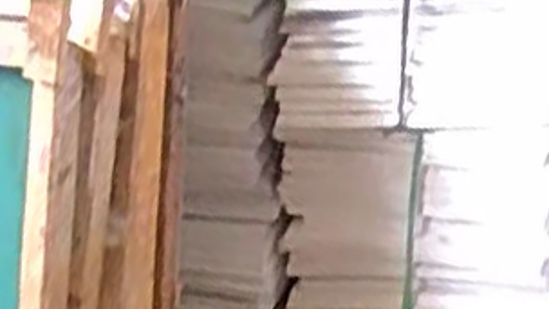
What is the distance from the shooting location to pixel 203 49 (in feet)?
3.510

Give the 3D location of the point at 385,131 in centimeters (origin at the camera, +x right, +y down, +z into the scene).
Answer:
(9.8, -2.1, 105.9)

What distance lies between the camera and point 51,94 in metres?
0.846

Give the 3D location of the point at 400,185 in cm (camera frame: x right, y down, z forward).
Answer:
(11.4, 2.8, 108.7)

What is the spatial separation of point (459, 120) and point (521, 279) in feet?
0.547

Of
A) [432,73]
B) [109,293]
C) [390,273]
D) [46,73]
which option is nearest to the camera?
[46,73]

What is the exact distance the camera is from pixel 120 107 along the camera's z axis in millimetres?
930

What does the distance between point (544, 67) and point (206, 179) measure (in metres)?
0.329

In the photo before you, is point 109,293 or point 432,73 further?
point 432,73

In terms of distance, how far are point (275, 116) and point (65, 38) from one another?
29.1 cm

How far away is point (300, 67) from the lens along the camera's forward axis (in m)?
1.046

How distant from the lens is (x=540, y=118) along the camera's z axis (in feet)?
3.299

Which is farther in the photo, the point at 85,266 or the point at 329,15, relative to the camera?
the point at 329,15

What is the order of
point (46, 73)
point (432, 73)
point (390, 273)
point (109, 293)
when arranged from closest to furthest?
point (46, 73), point (109, 293), point (432, 73), point (390, 273)

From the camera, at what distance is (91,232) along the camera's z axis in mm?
903

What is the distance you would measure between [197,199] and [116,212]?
0.203 m

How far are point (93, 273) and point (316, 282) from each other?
0.309 metres

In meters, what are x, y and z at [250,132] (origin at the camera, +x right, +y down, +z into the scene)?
(-0.022, -0.020, 1.099)

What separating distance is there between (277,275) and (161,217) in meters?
0.200

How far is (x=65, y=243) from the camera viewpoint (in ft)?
2.898

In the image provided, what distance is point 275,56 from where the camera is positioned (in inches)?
41.49

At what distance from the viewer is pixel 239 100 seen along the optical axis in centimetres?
108.4
